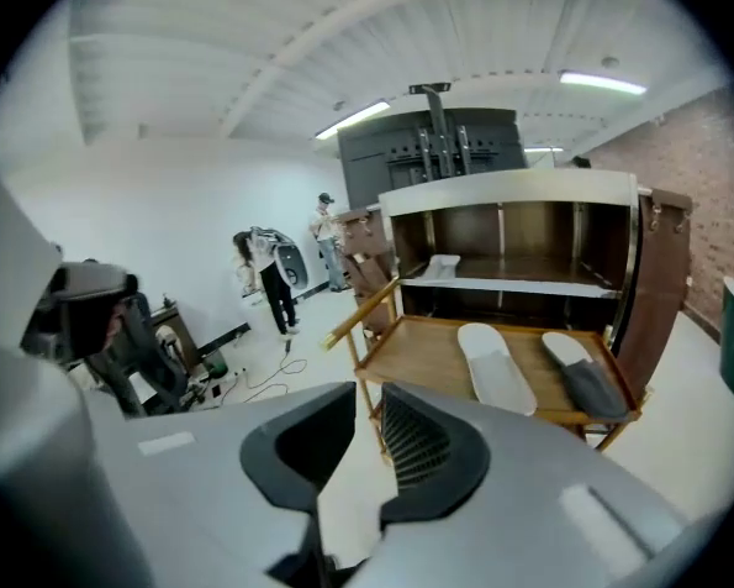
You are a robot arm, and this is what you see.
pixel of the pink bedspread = Not in this picture.
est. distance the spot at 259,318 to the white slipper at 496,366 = 257 cm.
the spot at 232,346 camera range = 202 cm.
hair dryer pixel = Not found.
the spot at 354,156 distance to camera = 105 cm.
